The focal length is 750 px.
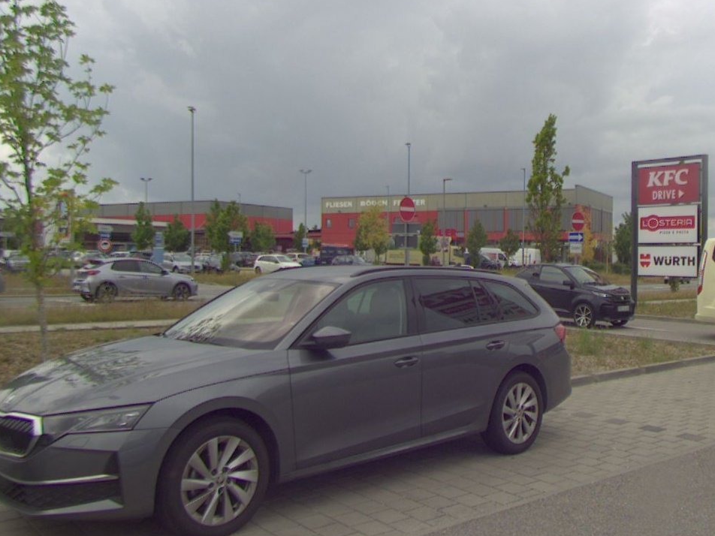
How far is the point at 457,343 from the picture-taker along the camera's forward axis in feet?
17.5

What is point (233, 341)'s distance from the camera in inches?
186

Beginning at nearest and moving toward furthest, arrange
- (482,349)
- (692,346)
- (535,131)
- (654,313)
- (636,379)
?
(482,349) → (636,379) → (692,346) → (654,313) → (535,131)

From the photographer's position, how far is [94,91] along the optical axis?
10438 mm

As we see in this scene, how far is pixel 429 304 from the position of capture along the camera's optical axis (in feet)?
17.5

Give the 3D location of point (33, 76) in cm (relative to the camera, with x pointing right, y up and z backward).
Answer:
(-386, 223, -943)

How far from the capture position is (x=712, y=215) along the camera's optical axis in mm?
20059

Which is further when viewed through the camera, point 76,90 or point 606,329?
point 606,329

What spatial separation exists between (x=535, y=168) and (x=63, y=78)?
2168 centimetres

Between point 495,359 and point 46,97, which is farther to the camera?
point 46,97

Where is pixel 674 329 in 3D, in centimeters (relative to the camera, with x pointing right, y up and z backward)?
(683, -129, -1542)

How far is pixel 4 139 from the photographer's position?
32.1ft

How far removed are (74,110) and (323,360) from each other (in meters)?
6.86

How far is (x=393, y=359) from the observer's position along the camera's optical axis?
4.95 metres

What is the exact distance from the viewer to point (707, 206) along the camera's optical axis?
20.2 meters

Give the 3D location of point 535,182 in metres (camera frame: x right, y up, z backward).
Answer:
(6.97, 3.17, -28.32)

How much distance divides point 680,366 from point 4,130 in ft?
31.2

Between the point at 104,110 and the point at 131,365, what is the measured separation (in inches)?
257

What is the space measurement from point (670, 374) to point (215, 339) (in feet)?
23.3

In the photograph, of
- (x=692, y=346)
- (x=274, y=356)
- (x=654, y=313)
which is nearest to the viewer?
(x=274, y=356)

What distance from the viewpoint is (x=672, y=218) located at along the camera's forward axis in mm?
21096

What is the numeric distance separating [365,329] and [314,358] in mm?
1155

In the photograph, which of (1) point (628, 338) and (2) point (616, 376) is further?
(1) point (628, 338)
